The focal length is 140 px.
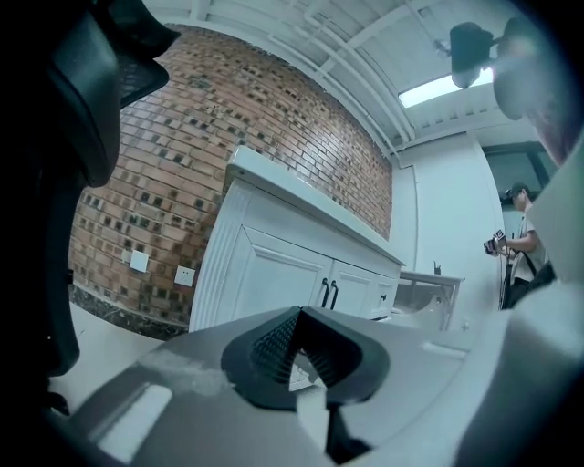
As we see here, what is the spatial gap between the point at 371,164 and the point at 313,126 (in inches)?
36.33

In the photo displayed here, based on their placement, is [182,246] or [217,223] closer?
[217,223]

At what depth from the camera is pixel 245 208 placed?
0.901ft

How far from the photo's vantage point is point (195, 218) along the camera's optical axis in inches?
22.92

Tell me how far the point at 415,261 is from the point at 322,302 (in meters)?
1.60

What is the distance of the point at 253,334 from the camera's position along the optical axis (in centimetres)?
6.4

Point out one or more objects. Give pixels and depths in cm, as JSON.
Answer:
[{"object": "cabinet", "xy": [274, 275], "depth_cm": 31.4}]

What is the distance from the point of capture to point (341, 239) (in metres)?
0.43

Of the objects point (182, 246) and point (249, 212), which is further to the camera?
point (182, 246)

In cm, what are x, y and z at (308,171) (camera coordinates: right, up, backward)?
(9.2, 47.5, -94.7)

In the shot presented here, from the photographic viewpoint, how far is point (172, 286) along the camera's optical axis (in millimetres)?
507

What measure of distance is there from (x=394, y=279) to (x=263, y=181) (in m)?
0.86

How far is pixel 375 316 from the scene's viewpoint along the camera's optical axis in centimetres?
57.8

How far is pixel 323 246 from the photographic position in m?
0.39

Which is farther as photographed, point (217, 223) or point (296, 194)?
point (296, 194)

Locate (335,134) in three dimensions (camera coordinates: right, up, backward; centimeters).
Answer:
(37.6, 98.1, -112.7)

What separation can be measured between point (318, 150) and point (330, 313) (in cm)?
118.9

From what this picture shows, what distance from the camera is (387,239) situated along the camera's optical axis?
161.8cm
